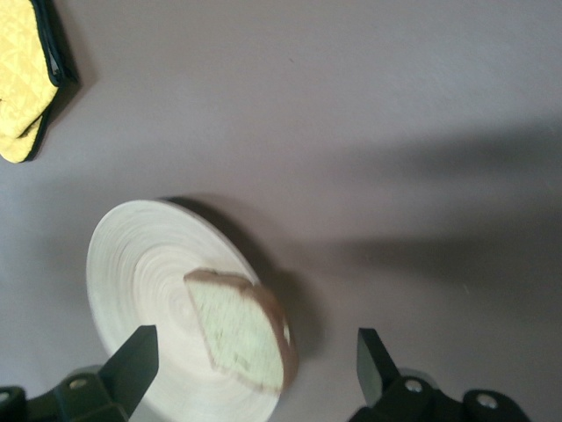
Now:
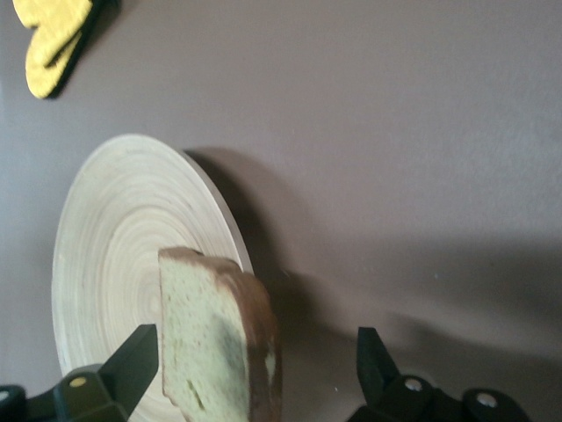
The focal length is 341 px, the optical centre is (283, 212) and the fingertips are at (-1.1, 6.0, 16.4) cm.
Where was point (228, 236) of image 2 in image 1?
[235, 258]
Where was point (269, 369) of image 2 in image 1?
[286, 335]
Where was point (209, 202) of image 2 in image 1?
[213, 238]
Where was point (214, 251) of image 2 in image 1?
[225, 269]
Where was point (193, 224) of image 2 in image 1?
[203, 252]
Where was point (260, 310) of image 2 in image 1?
[273, 305]
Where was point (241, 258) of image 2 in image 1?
[249, 272]
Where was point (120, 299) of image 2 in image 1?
[155, 312]
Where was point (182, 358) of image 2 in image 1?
[224, 343]
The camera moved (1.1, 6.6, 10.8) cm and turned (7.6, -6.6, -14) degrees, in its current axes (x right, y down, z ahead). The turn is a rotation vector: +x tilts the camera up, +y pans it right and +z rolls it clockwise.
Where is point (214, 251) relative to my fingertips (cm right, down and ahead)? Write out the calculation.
Same point in image 1: (225, 269)
Lens distortion: small
Without the rotation = (225, 269) rotated by (-7.6, 6.6, 14) degrees = (246, 304)
Parallax in y = 304 − 251 = 53 px
Pixels from centre = 304 − 212 = 92 px
Depth = (focal length × move down − pixels from centre × move ahead) ÷ parallax = (341 × 6.6 − 92 × 10.8) ÷ 53 = (2250.6 − 993.6) ÷ 53 = 1257 ÷ 53 = 23.7 cm
Right of the camera = (x − centre x) × depth ÷ focal length = (214 − 283) × 23.7 ÷ 341 = -4.8 cm
Down from the camera = (y − centre y) × depth ÷ focal length = (251 − 212) × 23.7 ÷ 341 = 2.7 cm
Offset = (right, down, depth) − fingertips = (-4.8, 2.7, 23.7) − (-1.1, 6.0, 16.4) = (-3.7, -3.3, 7.3) cm
Would the fingertips close on that exact spot? no
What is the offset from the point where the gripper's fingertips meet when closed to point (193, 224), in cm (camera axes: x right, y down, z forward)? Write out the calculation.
Same point in image 1: (203, 252)
Lens distortion: small
Without the rotation = (203, 252) rotated by (-7.6, 6.6, 14) degrees = (229, 281)
Parallax in y = 281 − 224 = 57 px
Pixels from centre = 281 − 212 = 69 px
Depth = (focal length × move down − pixels from centre × move ahead) ÷ parallax = (341 × 6.6 − 69 × 10.8) ÷ 57 = (2250.6 − 745.2) ÷ 57 = 1505.4 ÷ 57 = 26.4 cm
Right of the camera = (x − centre x) × depth ÷ focal length = (193 − 283) × 26.4 ÷ 341 = -7.0 cm
Down from the camera = (y − centre y) × depth ÷ focal length = (224 − 212) × 26.4 ÷ 341 = 0.9 cm
Offset = (right, down, depth) − fingertips = (-7.0, 0.9, 26.4) − (-1.1, 6.0, 16.4) = (-5.9, -5.1, 10.0) cm
Would the fingertips close on that exact spot? no
